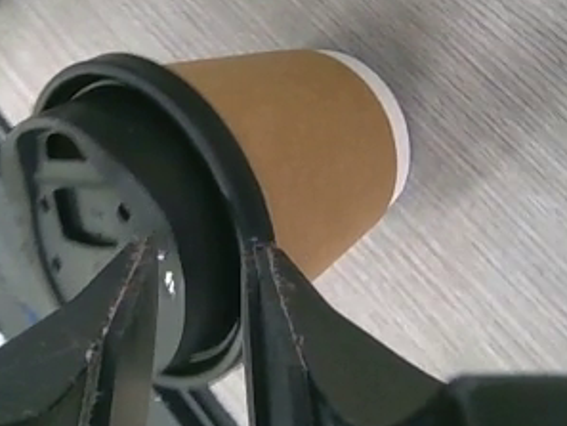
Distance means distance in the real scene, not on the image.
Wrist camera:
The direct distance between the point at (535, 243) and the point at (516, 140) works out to 31 mm.
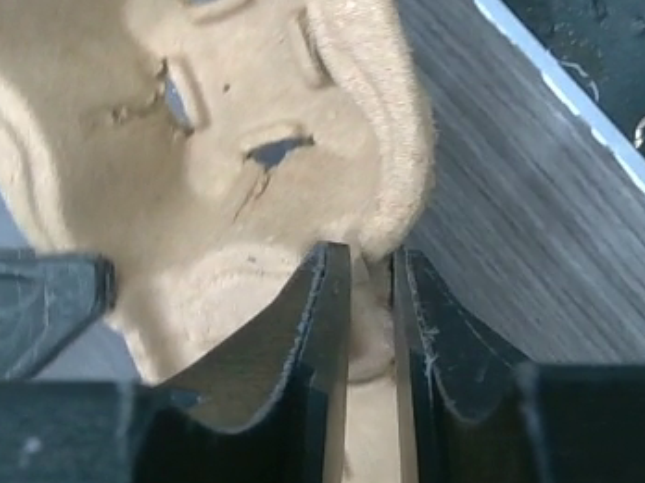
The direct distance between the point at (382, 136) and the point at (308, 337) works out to 57 mm.
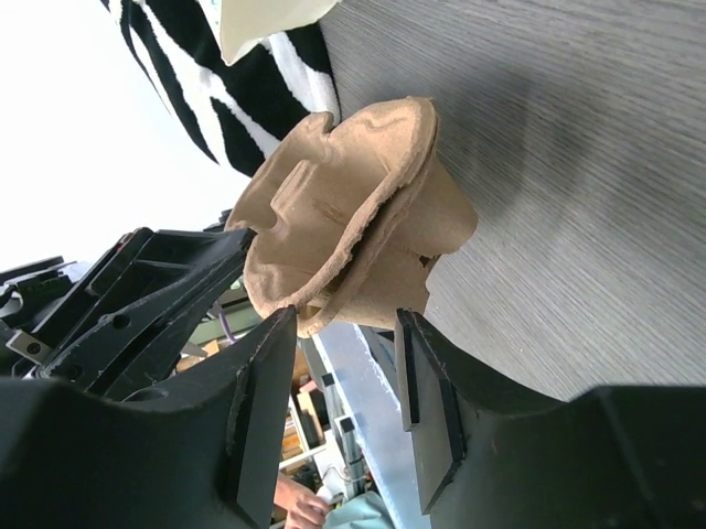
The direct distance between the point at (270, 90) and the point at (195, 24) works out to 82 mm.
